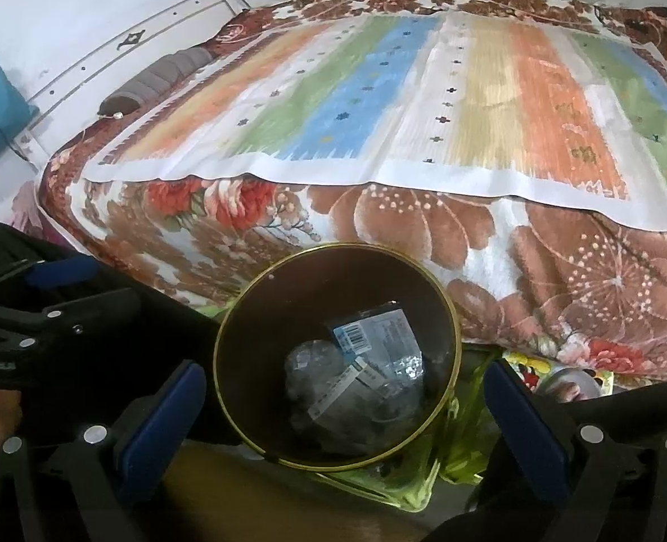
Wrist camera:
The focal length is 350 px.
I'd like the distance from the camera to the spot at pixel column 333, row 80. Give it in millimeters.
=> It's about 580 millimeters away.
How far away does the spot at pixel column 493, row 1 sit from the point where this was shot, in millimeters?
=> It's about 803 millimeters away.
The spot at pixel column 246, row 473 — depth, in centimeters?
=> 30.3 centimeters, roughly.
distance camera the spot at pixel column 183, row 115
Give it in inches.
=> Its depth is about 25.6 inches.
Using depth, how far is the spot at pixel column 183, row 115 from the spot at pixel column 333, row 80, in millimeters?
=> Estimated: 335 millimeters.
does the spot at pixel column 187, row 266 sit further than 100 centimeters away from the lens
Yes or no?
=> no
